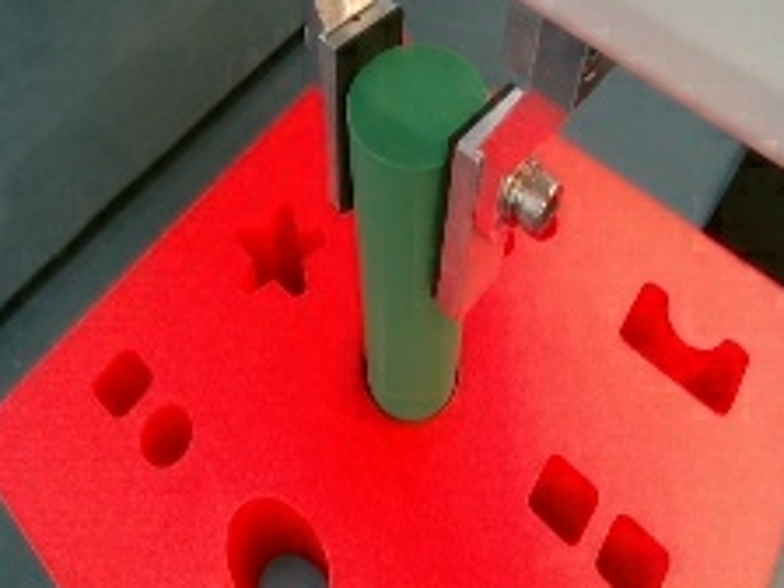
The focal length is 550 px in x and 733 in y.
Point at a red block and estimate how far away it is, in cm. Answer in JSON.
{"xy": [568, 565], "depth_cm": 17.0}
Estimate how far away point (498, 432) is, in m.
0.19
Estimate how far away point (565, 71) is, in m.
0.10
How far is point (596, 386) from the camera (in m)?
0.19
